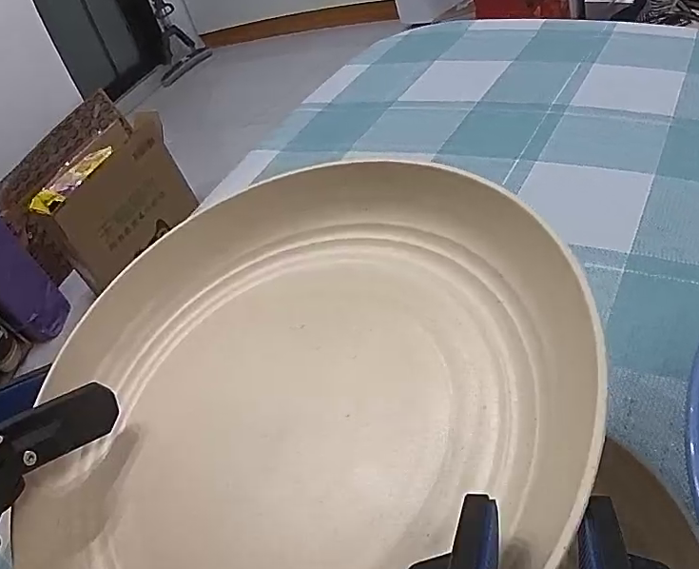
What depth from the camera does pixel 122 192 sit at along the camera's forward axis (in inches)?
47.71

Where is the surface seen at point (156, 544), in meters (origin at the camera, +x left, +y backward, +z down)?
(0.066, -0.165, 0.076)

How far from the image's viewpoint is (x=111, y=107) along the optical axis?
165.7cm

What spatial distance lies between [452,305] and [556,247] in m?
0.040

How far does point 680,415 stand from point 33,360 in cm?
148.3

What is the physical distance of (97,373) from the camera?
0.701 feet

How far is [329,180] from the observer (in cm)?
21.4

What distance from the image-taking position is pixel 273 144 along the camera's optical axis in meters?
0.506

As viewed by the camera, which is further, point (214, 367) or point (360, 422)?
point (214, 367)

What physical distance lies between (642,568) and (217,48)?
9.437 feet

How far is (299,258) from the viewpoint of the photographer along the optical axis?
0.217 m

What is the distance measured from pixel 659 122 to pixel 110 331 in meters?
0.352

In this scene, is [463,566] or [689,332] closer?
[463,566]

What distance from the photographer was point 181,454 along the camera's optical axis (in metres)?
0.186

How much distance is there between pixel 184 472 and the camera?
0.180 m

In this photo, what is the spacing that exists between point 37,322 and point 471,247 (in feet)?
4.679

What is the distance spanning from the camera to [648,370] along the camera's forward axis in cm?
22.6

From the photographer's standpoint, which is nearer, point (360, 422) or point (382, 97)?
point (360, 422)

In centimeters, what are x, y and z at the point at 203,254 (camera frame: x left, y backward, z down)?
(5.9, -22.9, -1.3)

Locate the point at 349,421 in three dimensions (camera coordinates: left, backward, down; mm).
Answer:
(1, -168, 39)

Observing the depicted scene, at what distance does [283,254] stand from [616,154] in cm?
23.5

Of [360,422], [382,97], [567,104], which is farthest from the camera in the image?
[382,97]

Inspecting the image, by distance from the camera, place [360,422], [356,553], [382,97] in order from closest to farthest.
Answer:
1. [356,553]
2. [360,422]
3. [382,97]
